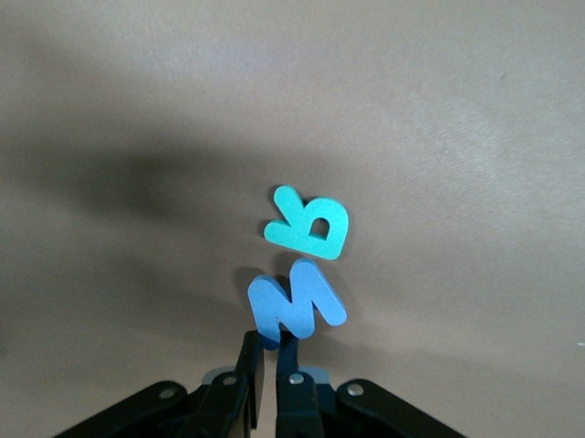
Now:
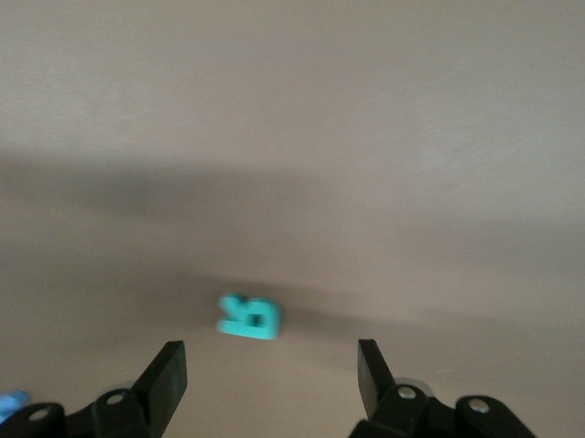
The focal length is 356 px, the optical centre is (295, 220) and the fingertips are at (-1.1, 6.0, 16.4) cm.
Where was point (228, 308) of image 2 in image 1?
[284, 207]
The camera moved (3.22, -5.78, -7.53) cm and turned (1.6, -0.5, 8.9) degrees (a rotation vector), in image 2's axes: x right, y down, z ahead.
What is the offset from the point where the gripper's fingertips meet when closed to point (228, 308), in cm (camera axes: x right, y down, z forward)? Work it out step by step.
In image 1: (284, 207)
Lens distortion: small
Without the rotation = (284, 207) rotated by (-1.6, 0.5, -8.9) degrees = (286, 219)
Parallax in y = 219 - 308 = -89 px
Pixels from centre = 219 - 220 = -1 px
Depth = (focal length * move down - pixels from centre * move ahead) / parallax = (356 * (-5.78) - (-1) * (-7.53)) / (-89) = (-2057.68 - 7.53) / (-89) = -2065.21 / (-89) = 23.2 cm
Right of the camera = (x - centre x) * depth / focal length = (228 - 295) * 23.2 / 356 = -4.4 cm
Down from the camera = (y - centre y) * depth / focal length = (308 - 220) * 23.2 / 356 = 5.7 cm
Offset = (right, down, depth) - fingertips = (-4.4, 5.7, 23.2) - (-1.1, 6.0, 16.4) = (-3.3, -0.3, 6.8) cm
Between the fingers? no
